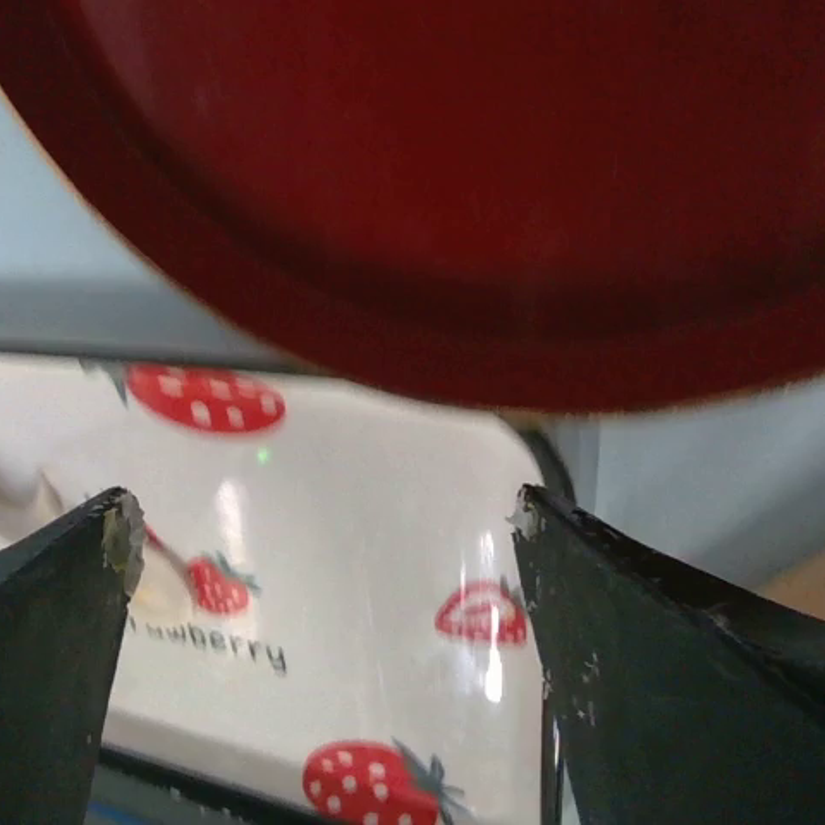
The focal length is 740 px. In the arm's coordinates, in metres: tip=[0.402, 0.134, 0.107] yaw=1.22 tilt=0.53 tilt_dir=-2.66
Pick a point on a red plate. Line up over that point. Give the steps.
Red plate: at (547, 205)
Where the gripper would land: (441, 337)
Gap right in the image ≈ 0.023 m
Gap up in the image ≈ 0.041 m
Image right, in the arm's axes = (cos(yaw), sin(yaw)) = (cos(1.22), sin(1.22)) = (0.344, 0.939)
Image up, in the arm's axes = (-sin(yaw), cos(yaw)) = (-0.939, 0.344)
Move = gap right × image right + gap up × image up = 0.023 × (0.344, 0.939) + 0.041 × (-0.939, 0.344) = (-0.031, 0.036) m
Goal = tip + move = (0.402, 0.134) + (-0.031, 0.036) = (0.371, 0.170) m
Distance to move = √((-0.031)² + 0.036²) = 0.048 m
Already lined up (within 0.02 m)? 0.048 ≥ 0.02, so no
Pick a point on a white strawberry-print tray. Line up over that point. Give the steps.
White strawberry-print tray: at (329, 678)
Where the gripper would land: (441, 337)
Gap right in the image ≈ -0.042 m
Gap up in the image ≈ -0.182 m
Image right, in the arm's axes = (cos(yaw), sin(yaw)) = (cos(1.22), sin(1.22)) = (0.344, 0.939)
Image up, in the arm's axes = (-sin(yaw), cos(yaw)) = (-0.939, 0.344)
Move = gap right × image right + gap up × image up = -0.042 × (0.344, 0.939) + (-0.182) × (-0.939, 0.344) = (0.156, -0.102) m
Goal = tip + move = (0.402, 0.134) + (0.156, -0.102) = (0.558, 0.032) m
Distance to move = √(0.156² + (-0.102)²) = 0.186 m
Already lined up (within 0.02 m)? 0.186 ≥ 0.02, so no
